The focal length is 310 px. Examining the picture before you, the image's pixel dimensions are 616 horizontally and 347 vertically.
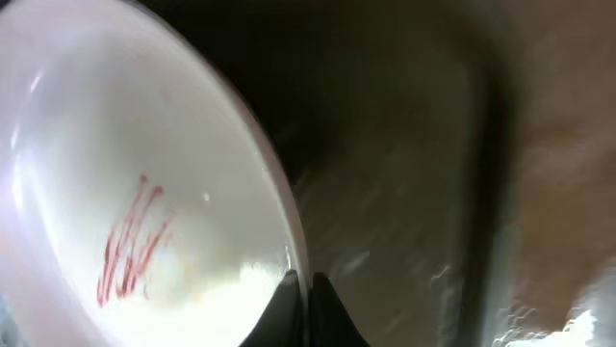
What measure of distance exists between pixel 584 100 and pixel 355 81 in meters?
0.079

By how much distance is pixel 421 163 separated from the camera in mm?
125

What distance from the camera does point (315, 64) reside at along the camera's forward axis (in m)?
0.129

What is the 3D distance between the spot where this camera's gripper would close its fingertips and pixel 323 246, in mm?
48

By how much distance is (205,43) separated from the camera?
5.58 inches

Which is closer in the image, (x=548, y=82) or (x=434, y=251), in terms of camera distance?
(x=548, y=82)

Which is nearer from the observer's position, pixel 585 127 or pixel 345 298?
pixel 585 127

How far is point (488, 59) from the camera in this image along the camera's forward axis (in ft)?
0.367

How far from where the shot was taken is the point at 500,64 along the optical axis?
0.365ft

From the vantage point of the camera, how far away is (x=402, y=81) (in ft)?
0.398

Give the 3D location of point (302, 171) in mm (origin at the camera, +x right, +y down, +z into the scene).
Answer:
(-1, -1, 139)

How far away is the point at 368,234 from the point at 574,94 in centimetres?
9.0

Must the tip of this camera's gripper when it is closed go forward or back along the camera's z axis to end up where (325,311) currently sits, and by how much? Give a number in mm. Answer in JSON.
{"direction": "back", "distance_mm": 28}

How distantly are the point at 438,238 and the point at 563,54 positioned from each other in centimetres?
7.9

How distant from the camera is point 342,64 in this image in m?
0.126

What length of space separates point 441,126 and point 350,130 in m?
0.035

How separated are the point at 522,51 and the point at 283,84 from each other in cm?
9.0

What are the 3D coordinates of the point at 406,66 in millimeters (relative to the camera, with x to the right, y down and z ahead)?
(39, -41, 120)

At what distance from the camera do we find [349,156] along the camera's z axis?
5.20 inches

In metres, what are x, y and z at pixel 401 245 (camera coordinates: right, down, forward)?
(0.041, 0.031, 0.132)

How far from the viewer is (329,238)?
0.141m

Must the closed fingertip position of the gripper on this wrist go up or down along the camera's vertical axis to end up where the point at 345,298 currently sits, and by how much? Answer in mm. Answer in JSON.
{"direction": "down", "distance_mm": 23}

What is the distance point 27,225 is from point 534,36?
21.1 cm

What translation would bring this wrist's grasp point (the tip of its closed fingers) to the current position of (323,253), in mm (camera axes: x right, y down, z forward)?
(9, 2, 48)

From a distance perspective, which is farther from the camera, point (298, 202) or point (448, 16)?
point (298, 202)
